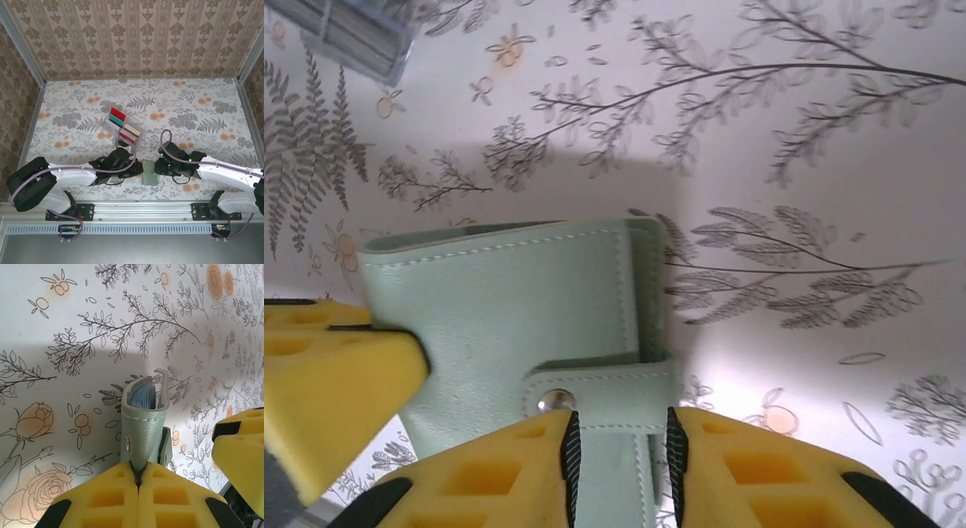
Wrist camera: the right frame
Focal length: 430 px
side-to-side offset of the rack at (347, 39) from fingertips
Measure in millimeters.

108 to the left

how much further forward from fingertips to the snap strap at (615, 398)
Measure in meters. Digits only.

0.026

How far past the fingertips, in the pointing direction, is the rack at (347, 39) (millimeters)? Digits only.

121

